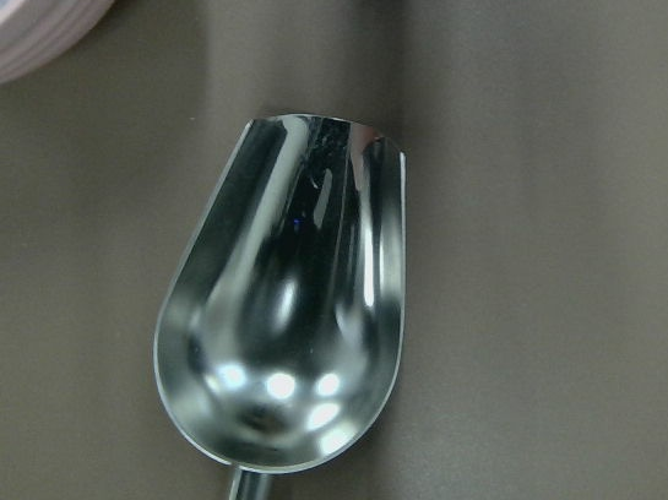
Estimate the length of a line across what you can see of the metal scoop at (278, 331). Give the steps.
Real span ~ 14.4 cm
Opposite edges: (273, 473), (287, 116)
Apparent span = sqrt((287 - 273)**2 + (473 - 116)**2) = 357 px
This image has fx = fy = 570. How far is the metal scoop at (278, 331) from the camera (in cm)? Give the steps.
Depth = focal length * real span / apparent span = 570 * 14.4 / 357 = 23.0 cm
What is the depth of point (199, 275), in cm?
23.1
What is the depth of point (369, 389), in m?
0.231
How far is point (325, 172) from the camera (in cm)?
24.5
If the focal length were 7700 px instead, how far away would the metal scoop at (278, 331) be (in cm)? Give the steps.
Depth = focal length * real span / apparent span = 7700 * 14.4 / 357 = 310.6 cm
